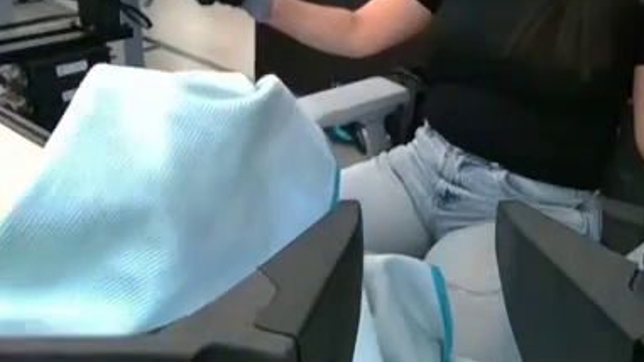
Operator: If I wanted my jaws lined up with the cloth located at (161, 207), how far would I slide sideways? (in inches) Round it.
Robot: About 3in to the left, I think.
Operator: Estimate the distance from the camera to the cloth located at (161, 207). (in inches) Round it.
Robot: Around 7in.
